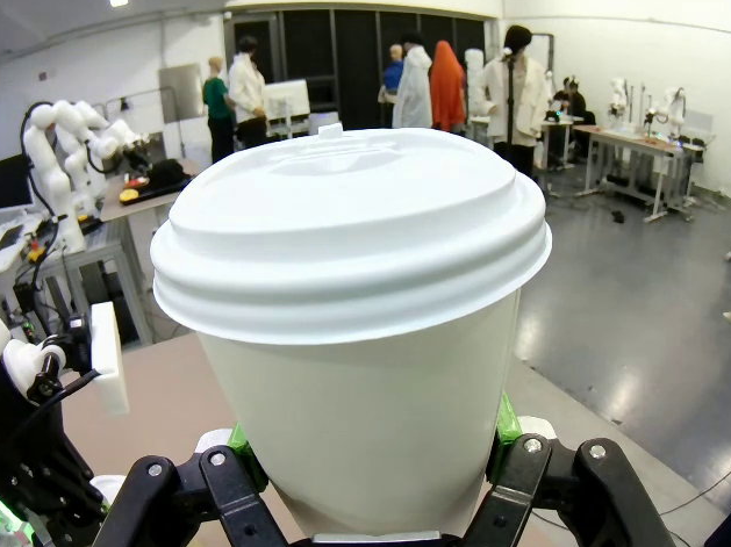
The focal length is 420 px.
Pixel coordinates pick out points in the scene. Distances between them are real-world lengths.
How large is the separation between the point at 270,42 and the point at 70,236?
5053 mm

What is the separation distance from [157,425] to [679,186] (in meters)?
5.219

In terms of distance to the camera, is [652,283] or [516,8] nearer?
[652,283]

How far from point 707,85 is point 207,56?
22.565ft

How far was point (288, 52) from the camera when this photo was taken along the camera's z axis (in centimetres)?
572.1

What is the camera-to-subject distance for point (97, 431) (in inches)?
22.78

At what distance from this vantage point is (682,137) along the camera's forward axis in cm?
393.6

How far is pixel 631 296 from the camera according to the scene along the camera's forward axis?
2.426m

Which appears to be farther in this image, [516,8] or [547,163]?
[516,8]

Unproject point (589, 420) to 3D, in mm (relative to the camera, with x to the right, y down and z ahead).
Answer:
(964, 628, 1568)

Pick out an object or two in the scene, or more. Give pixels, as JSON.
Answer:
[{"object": "tall cup", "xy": [356, 376]}]

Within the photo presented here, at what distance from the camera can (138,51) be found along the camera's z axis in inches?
186.69

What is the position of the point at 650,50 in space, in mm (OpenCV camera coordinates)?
(3968, -3148, 4370)

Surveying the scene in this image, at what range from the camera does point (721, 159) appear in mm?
4009

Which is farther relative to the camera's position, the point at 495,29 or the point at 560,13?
the point at 495,29

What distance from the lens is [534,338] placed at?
214.6 cm

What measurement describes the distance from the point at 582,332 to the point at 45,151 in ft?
9.372

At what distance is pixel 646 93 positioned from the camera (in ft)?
13.506
